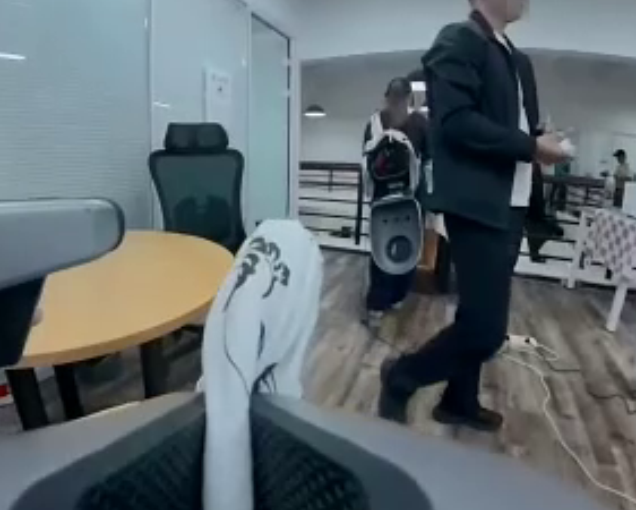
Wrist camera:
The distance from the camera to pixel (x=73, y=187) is 1.302m.
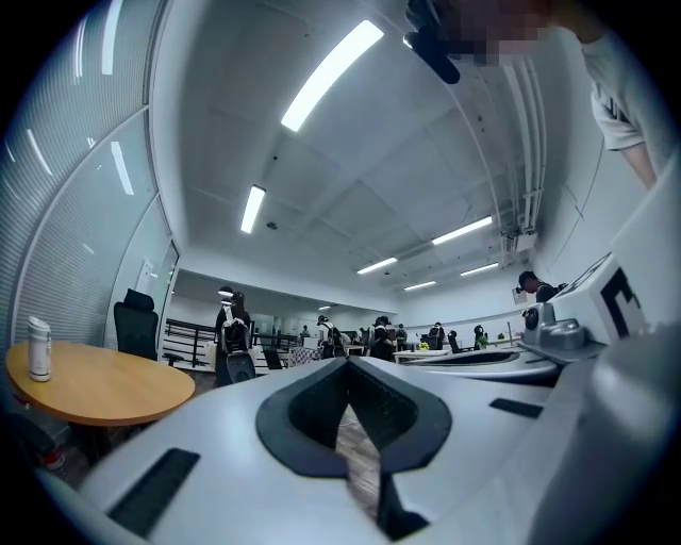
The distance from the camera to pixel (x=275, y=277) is 4.041m.
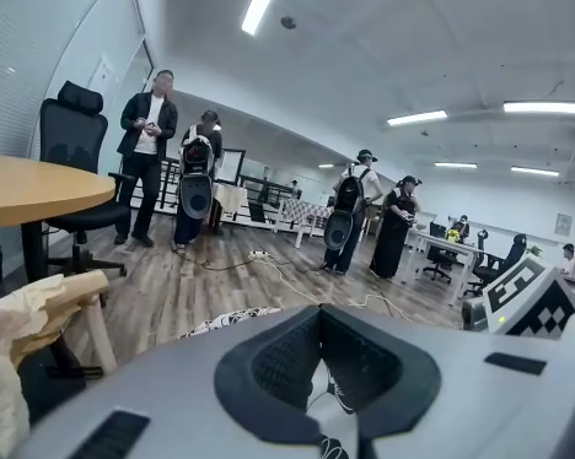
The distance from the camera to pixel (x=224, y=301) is 1.260m.
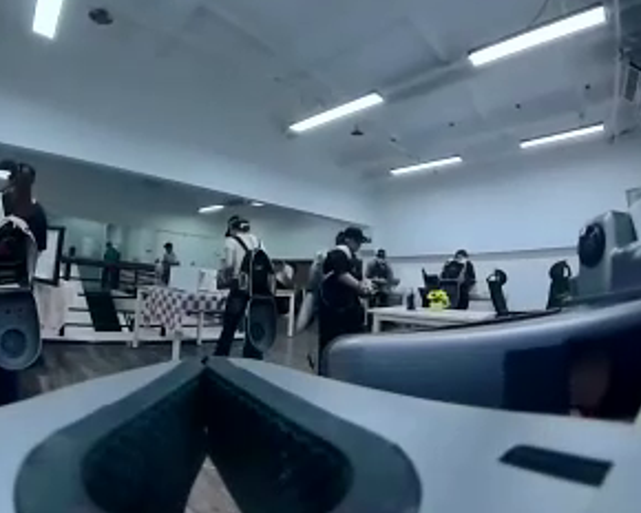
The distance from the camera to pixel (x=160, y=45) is 3.022m.
